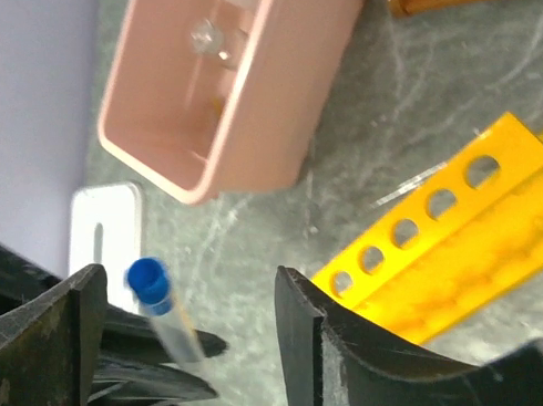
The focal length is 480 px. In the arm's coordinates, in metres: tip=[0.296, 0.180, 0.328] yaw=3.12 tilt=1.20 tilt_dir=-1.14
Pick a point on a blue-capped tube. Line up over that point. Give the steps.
Blue-capped tube: pixel (146, 277)
Spot straight below the gripper: (512, 273)
Offset right in the image ≈ -0.014 m
Offset up in the image ≈ -0.001 m
Image right, in the arm's axes = (cos(yaw), sin(yaw)) = (cos(3.12), sin(3.12)) = (-1.000, 0.022)
Image up, in the arm's axes = (-sin(yaw), cos(yaw)) = (-0.022, -1.000)
Move = offset right × image right + offset up × image up = -0.014 × (-1.000, 0.022) + (-0.001) × (-0.022, -1.000) = (0.014, 0.001) m
Target = tip + move = (0.296, 0.180) + (0.014, 0.001) = (0.310, 0.181) m
Distance to move = √(0.014² + 0.001²) = 0.014 m
Lined up before the move (within 0.02 m)? 0.014 < 0.02, so yes
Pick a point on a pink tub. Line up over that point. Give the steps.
Pink tub: pixel (244, 122)
Spot straight below the gripper: (512, 273)
Offset right in the image ≈ -0.161 m
Offset up in the image ≈ 0.129 m
Image right, in the arm's axes = (cos(yaw), sin(yaw)) = (cos(3.12), sin(3.12)) = (-1.000, 0.022)
Image up, in the arm's axes = (-sin(yaw), cos(yaw)) = (-0.022, -1.000)
Move = offset right × image right + offset up × image up = -0.161 × (-1.000, 0.022) + 0.129 × (-0.022, -1.000) = (0.158, -0.133) m
Target = tip + move = (0.296, 0.180) + (0.158, -0.133) = (0.454, 0.047) m
Distance to move = √(0.158² + (-0.133)²) = 0.207 m
Lined up before the move (within 0.02 m)? 0.207 ≥ 0.02, so no
